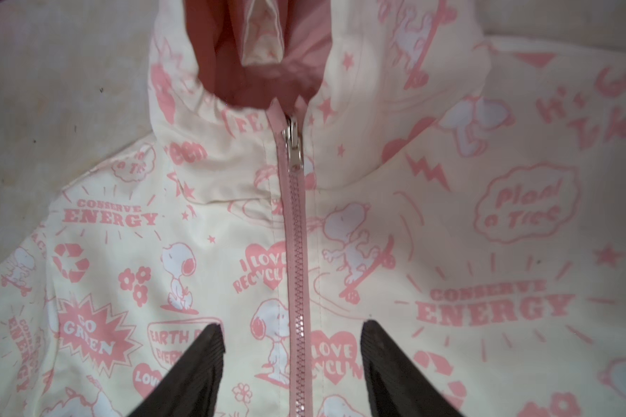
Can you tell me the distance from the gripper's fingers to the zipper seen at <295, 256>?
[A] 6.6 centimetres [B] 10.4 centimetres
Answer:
A
